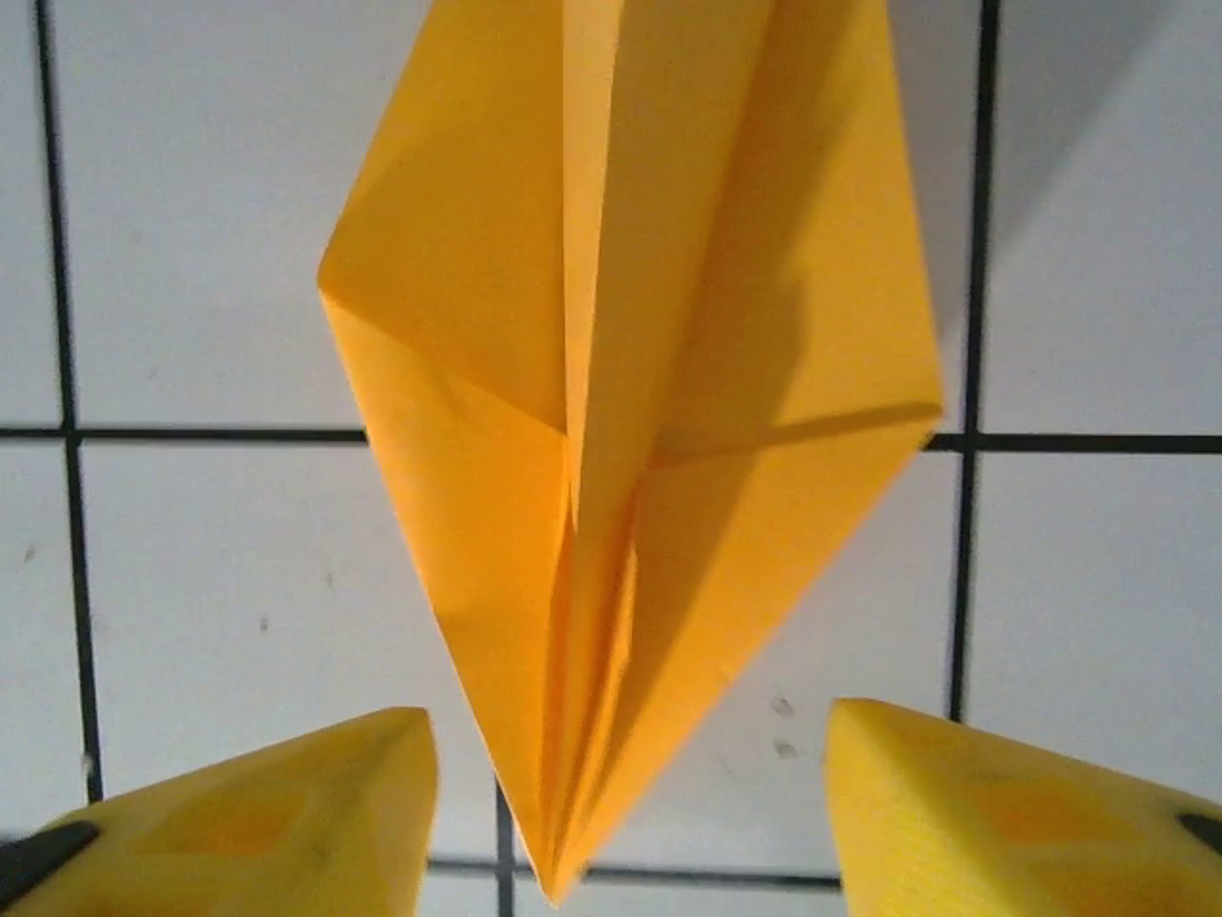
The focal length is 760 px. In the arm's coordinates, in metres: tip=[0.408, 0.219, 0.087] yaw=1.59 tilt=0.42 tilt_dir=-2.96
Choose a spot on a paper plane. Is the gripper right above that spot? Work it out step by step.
Paper plane: pixel (629, 384)
Where the gripper would land: (644, 627)
Offset right in the picture ≈ -0.001 m
Offset up in the picture ≈ 0.047 m
Picture right, in the arm's axes = (cos(yaw), sin(yaw)) = (cos(1.59), sin(1.59)) = (-0.019, 1.000)
Picture up, in the arm's axes = (-sin(yaw), cos(yaw)) = (-1.000, -0.019)
Move = offset right · picture right + offset up · picture up = -0.001 · (-0.019, 1.000) + 0.047 · (-1.000, -0.019) = (-0.047, -0.002) m
New position = tip + move = (0.408, 0.219) + (-0.047, -0.002) = (0.361, 0.217) m
Distance to move = √((-0.047)² + (-0.002)²) = 0.047 m
Lined up (within 0.02 m)? 0.047 ≥ 0.02, so no
